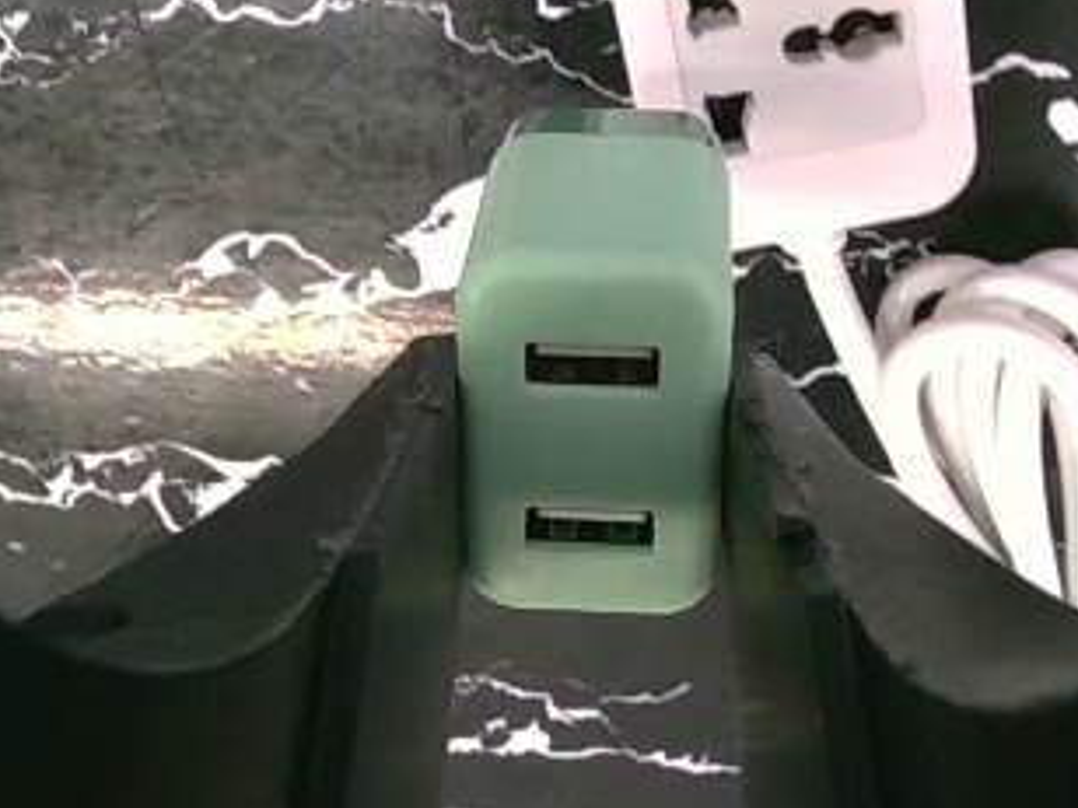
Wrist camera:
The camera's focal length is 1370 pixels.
### If the brighter green cube near [593, 397] were moved to exactly where the white power strip near [880, 78] is, would it look smaller in the photo?
yes

### If the gripper always grabs whichever remaining object is closest to the camera, would it grab the brighter green cube near [593, 397] earlier than the white power strip near [880, 78]?
yes

### If this photo were flipped top-to-bottom, which side of the brighter green cube near [593, 397] would the white power strip near [880, 78] be on: left or right?
right

### Would moving the white power strip near [880, 78] rightward in the camera view bring it horizontally closer to the brighter green cube near [593, 397]?
no

